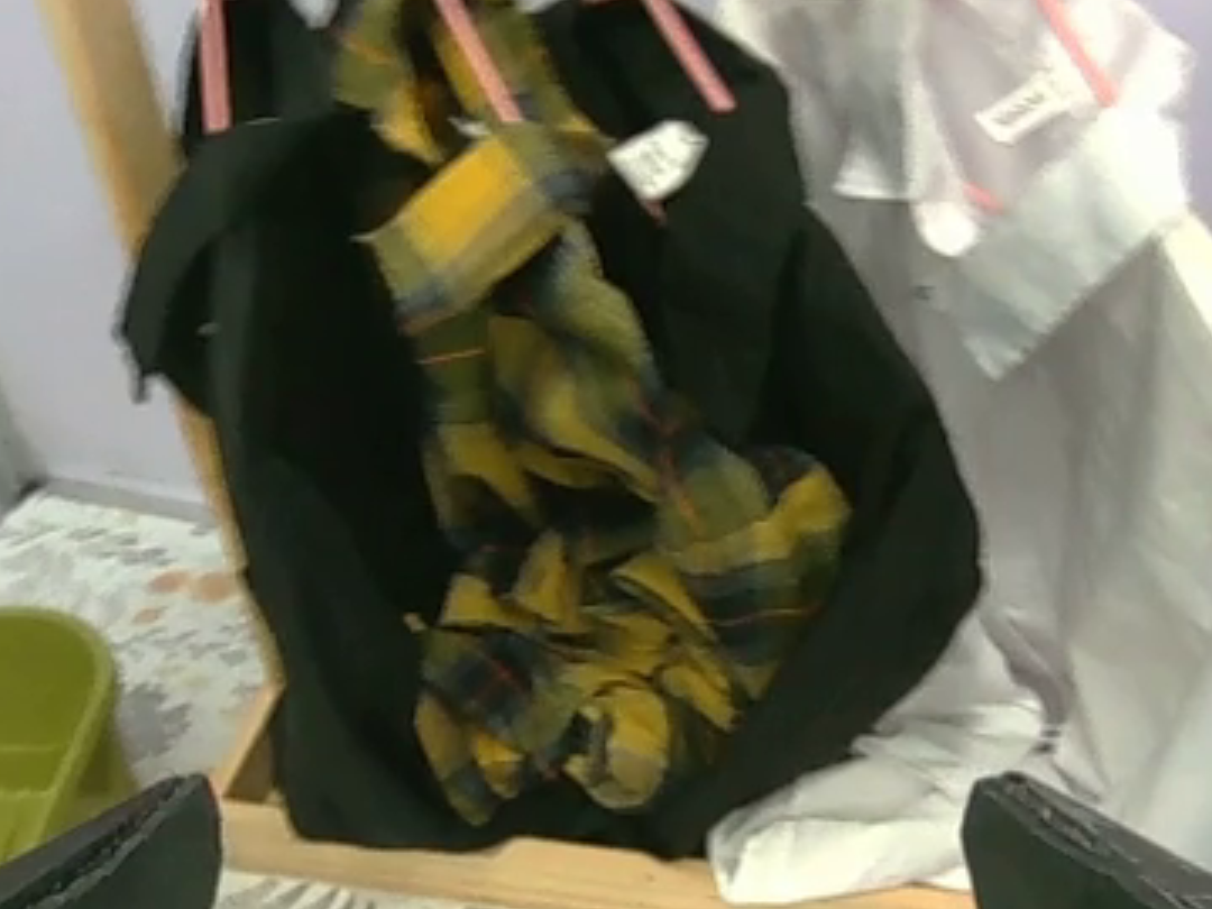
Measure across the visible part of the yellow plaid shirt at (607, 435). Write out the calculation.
Actual size ≈ 35.6 cm
Edge pixels: (563, 93), (655, 797)
Size in pixels = sqrt((655 - 563)^2 + (797 - 93)^2) = 710 px
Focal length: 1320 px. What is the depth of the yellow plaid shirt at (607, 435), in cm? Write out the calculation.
Depth = focal length * actual size / size in pixels = 1320 * 35.6 / 710 = 66.2 cm
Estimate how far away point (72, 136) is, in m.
0.88
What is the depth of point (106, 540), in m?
1.06
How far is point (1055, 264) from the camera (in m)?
0.49
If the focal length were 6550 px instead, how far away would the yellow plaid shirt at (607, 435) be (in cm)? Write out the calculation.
Depth = focal length * actual size / size in pixels = 6550 * 35.6 / 710 = 328.4 cm
